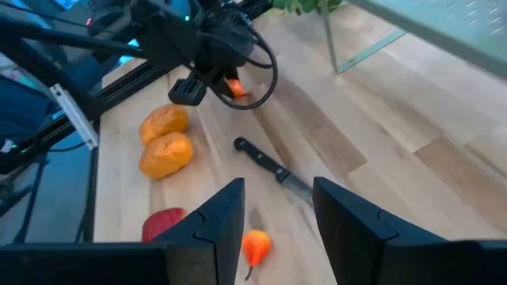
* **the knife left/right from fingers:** right 2.6 cm
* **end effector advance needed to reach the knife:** 19.2 cm
